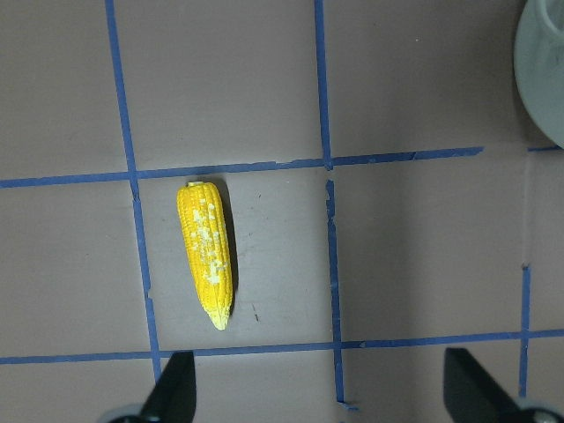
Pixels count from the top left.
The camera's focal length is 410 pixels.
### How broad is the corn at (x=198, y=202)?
4.6 centimeters.

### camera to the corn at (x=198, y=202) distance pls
45.7 centimeters.

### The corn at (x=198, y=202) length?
18.1 centimeters.

